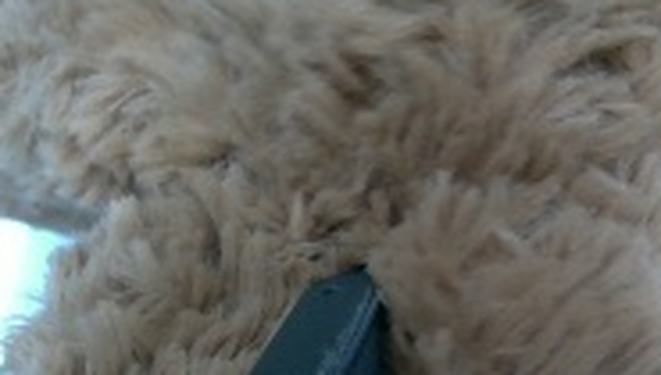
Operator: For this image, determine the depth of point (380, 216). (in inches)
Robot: ~4.0 inches
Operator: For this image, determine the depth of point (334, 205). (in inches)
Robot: ~4.2 inches
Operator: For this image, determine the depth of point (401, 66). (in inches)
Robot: ~4.2 inches
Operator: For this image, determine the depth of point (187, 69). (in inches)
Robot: ~5.1 inches
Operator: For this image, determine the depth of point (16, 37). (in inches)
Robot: ~6.0 inches
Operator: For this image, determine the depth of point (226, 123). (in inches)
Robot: ~4.8 inches
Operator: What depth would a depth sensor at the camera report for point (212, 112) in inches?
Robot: ~4.9 inches
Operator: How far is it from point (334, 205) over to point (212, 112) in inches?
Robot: ~1.1 inches
